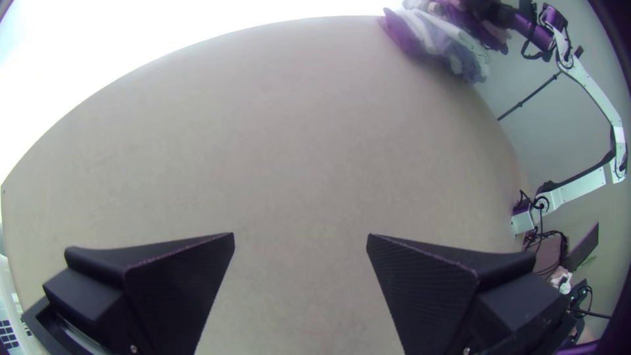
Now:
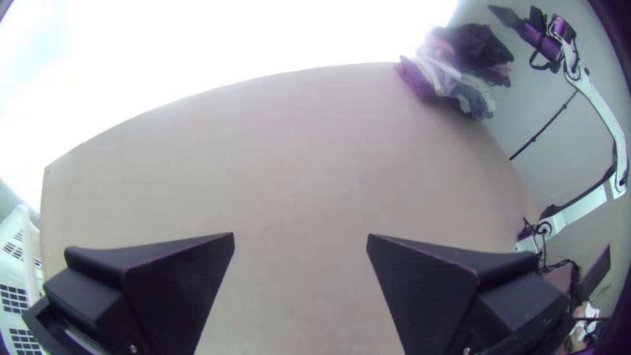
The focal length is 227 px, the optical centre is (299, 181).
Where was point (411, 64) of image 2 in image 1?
[397, 18]
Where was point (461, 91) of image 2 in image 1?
[454, 51]
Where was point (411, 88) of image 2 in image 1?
[398, 44]
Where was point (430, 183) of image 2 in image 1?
[426, 154]
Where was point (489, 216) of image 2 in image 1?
[485, 189]
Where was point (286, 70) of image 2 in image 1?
[253, 25]
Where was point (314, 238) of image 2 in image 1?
[299, 237]
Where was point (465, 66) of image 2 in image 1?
[461, 24]
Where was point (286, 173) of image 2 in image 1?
[258, 154]
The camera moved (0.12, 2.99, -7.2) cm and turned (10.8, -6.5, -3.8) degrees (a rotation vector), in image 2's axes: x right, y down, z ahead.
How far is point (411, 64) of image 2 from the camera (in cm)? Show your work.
In image 1: (397, 18)
Lens distortion: too large to triangulate
Estimated depth ≈ 54.1 cm
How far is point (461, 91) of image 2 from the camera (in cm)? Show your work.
In image 1: (454, 51)
Lens distortion: too large to triangulate
Estimated depth ≈ 46.7 cm
